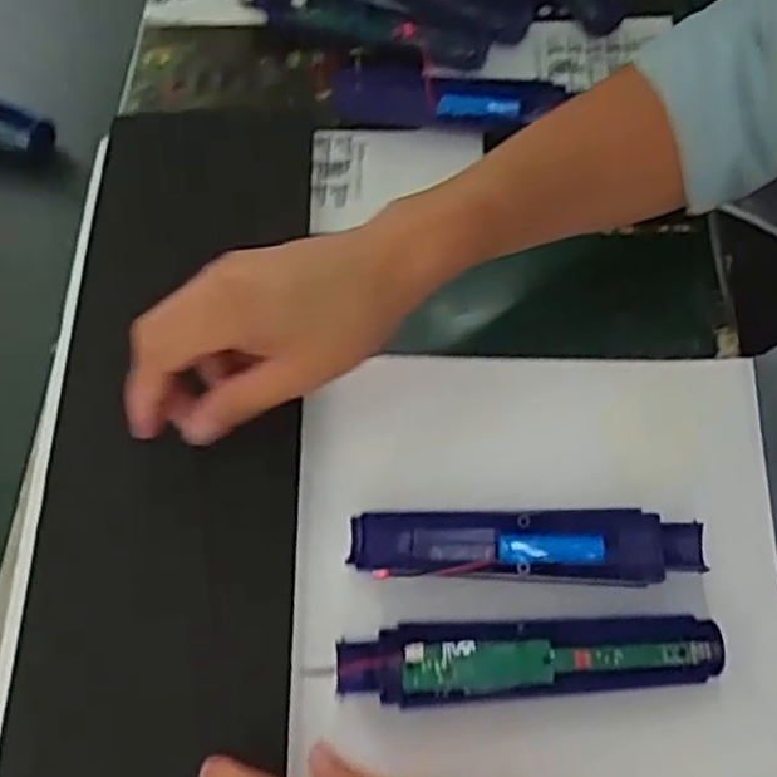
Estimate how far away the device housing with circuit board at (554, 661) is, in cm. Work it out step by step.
Endpoints: (335, 668), (724, 656)
Actual span ~ 17.7 cm
Apparent span = sqrt((724 - 335)**2 + (668 - 656)**2) = 389 px
Focal length ~ 870 px
Depth = focal length * actual span / apparent span = 870 * 17.7 / 389 = 39.6 cm
